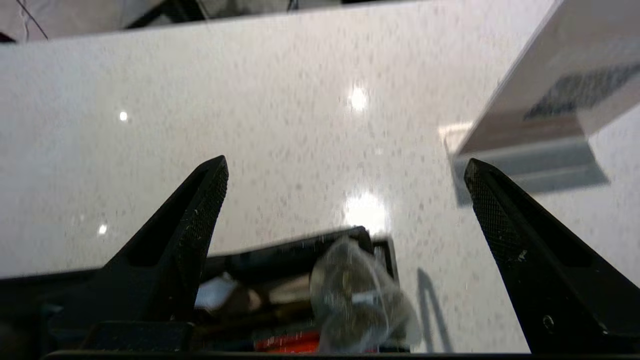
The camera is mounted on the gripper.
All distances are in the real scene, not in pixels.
### Estimate the distance that separates pixel (x=48, y=199) and pixel (x=610, y=333). Answer in a sentence.
Measured in 3D, the distance from pixel (x=48, y=199) to pixel (x=610, y=333) is 14.5 inches.

### Estimate the distance that separates pixel (x=146, y=76) and pixel (x=181, y=113). Answer in a sentence.
Measured in 3D, the distance from pixel (x=146, y=76) to pixel (x=181, y=113) is 2.4 inches.

### Estimate the distance that separates pixel (x=431, y=190) and pixel (x=208, y=306). Answer in a sentence.
Measured in 3D, the distance from pixel (x=431, y=190) to pixel (x=208, y=306) is 7.0 inches.

### I'm trying to figure out if pixel (x=208, y=306) or pixel (x=431, y=190) is closer to the camera. Which? Answer in a sentence.
Measured from the camera, the closer of pixel (x=208, y=306) and pixel (x=431, y=190) is pixel (x=208, y=306).

### Please tell me the depth of pixel (x=146, y=76) as seen from the camera. Answer in a sentence.
The camera sees pixel (x=146, y=76) at a depth of 12.4 inches.

